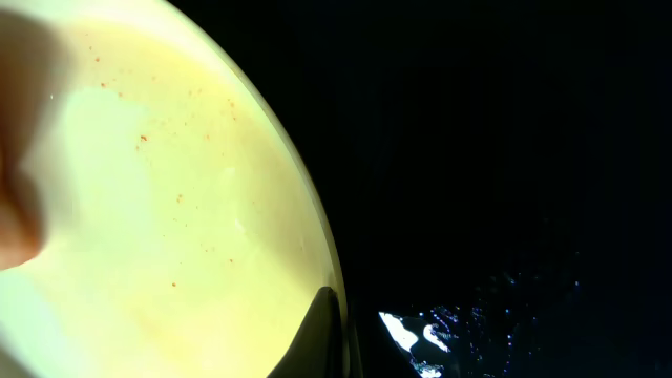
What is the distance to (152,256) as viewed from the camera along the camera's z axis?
0.120 meters

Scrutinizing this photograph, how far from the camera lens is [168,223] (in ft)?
0.376

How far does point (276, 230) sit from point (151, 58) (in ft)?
0.209

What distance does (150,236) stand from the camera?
0.388 ft

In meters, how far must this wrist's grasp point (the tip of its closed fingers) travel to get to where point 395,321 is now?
0.018

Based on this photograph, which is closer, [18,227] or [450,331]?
[450,331]

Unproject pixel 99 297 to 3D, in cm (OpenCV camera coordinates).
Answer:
(-9.2, 4.3, 13.3)

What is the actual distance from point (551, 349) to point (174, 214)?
4.59 inches

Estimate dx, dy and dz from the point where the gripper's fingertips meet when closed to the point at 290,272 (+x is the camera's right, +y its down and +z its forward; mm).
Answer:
(-13, -9, 9)

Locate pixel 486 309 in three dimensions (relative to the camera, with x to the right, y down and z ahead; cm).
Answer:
(4.0, 3.2, 8.9)

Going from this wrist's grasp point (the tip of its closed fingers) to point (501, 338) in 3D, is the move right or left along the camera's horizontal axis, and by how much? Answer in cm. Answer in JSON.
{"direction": "right", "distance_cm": 4.5}

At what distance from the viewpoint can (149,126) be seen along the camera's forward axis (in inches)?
4.23

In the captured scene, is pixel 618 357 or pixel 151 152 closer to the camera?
pixel 618 357

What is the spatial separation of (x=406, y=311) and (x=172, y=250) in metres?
0.080

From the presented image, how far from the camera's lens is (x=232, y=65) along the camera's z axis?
94 millimetres

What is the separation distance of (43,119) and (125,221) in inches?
1.83

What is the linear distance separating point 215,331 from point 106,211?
0.058 metres

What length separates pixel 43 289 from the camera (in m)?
0.140

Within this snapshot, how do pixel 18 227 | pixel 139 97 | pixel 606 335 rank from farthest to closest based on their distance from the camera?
pixel 18 227, pixel 139 97, pixel 606 335

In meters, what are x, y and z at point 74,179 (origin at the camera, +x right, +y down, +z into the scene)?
(-0.094, -0.003, 0.122)

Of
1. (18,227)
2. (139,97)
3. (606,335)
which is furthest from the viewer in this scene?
(18,227)

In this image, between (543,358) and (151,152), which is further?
(151,152)

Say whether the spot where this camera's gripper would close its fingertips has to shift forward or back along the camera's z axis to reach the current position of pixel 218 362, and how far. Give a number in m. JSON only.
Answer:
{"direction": "forward", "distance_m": 0.025}

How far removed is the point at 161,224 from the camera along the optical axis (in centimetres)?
11.6

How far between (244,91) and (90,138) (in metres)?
0.063

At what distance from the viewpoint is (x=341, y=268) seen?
0.097 m

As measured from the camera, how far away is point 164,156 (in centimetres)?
10.9
